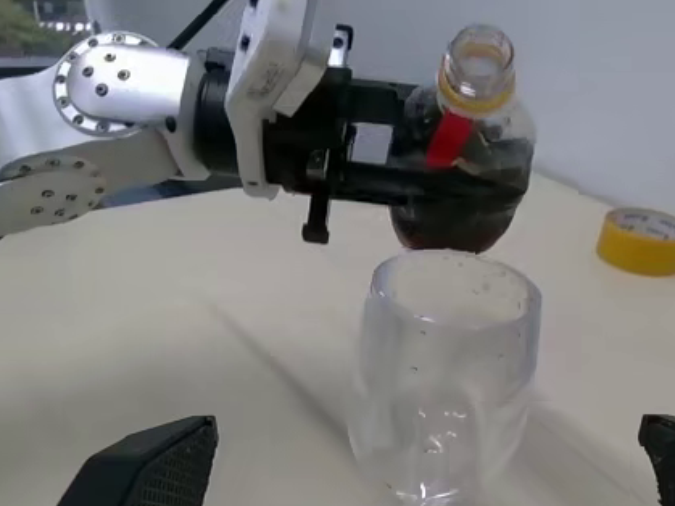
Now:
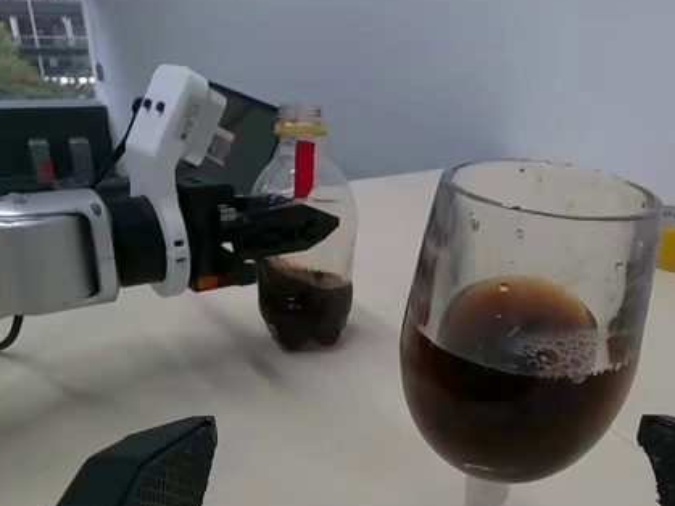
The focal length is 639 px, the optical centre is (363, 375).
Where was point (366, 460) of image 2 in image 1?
[335, 458]
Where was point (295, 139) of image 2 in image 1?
moved
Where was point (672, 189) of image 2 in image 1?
[646, 187]
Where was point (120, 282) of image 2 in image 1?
moved
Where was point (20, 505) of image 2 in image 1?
[35, 495]
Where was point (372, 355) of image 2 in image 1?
[348, 356]
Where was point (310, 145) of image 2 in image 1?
moved
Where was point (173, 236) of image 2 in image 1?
moved
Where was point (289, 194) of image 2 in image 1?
moved
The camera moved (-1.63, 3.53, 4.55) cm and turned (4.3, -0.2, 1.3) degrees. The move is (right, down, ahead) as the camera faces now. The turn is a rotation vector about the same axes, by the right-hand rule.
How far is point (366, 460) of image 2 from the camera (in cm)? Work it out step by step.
Match in image 1: (335, 458)
Lens distortion: small
Without the rotation = (335, 458) rotated by (-4.3, 0.2, -1.3) degrees = (339, 508)
Parallax in y = 508 - 460 = 48 px
Pixels from centre = 508 - 375 = 133 px
Depth = (focal length · move down - pixels from centre · move ahead) / parallax = (639 · 3.53 - 133 · 4.55) / 48 = (2255.67 - 605.15) / 48 = 1650.52 / 48 = 34.4 cm
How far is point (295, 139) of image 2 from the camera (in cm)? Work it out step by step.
Match in image 1: it moved, so can't triangulate
Depth ≈ 37.6 cm
